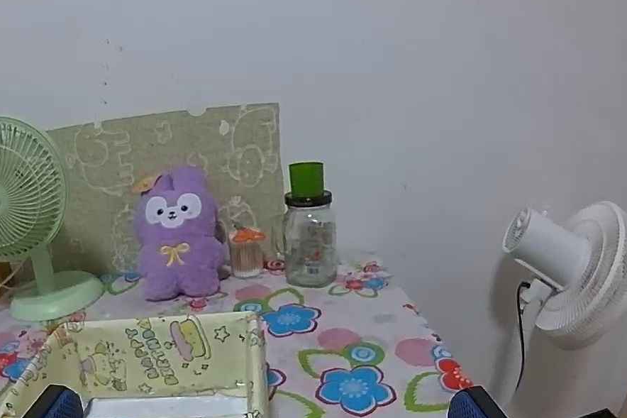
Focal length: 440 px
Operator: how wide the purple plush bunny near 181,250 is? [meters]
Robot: My estimate is 0.13 meters.
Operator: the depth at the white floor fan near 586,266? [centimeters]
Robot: Looks like 61 centimeters.
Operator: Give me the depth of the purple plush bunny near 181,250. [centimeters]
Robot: I'd say 65 centimeters.
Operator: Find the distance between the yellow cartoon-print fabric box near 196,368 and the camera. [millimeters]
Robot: I'd estimate 401 millimeters.
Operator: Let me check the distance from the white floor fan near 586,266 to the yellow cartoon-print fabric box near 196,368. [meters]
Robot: I get 0.66 meters.
